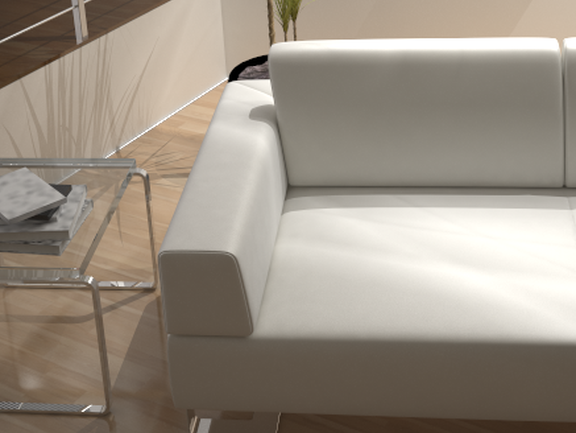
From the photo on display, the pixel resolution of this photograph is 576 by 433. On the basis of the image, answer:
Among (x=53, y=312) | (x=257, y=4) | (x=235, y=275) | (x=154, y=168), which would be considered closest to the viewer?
(x=235, y=275)

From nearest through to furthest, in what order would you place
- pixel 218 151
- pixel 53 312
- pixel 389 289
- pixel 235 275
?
pixel 235 275 → pixel 389 289 → pixel 218 151 → pixel 53 312

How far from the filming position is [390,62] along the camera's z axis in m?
2.87

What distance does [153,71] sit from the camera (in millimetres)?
4205

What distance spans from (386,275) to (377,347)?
0.68 feet

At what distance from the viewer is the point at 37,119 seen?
3.73m

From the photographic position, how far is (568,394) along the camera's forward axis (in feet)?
8.08

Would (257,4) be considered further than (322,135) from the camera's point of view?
Yes

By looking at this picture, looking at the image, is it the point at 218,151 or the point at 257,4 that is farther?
the point at 257,4

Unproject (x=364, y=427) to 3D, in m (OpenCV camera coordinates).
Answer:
(0.17, 0.47, 2.82)

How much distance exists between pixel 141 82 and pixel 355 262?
174 cm

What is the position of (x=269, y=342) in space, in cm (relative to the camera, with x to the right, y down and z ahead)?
(-4, 25, 249)

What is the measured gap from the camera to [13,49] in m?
3.80

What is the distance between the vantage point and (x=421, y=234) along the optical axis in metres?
2.75

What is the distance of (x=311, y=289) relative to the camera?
102 inches

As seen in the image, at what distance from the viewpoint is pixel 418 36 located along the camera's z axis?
160 inches

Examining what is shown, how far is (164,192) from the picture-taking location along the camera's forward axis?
3845mm

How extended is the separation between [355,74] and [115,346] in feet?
3.13

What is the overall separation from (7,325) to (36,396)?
334mm

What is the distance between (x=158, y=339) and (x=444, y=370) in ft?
3.11

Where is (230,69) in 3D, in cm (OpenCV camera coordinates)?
(-23, -58, 461)

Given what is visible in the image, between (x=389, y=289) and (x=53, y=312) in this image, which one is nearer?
(x=389, y=289)

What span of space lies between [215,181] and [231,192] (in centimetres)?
6
